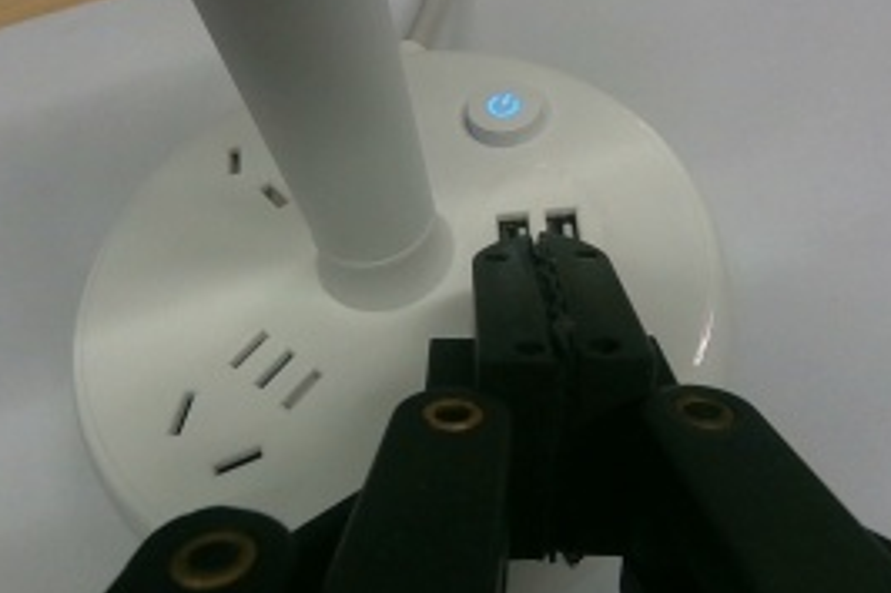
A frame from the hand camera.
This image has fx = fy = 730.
Prompt: Estimate depth: the power button.
Response: Its depth is about 14.5 cm.

Prompt: Width of the power button please.
Response: Roughly 1.5 cm.

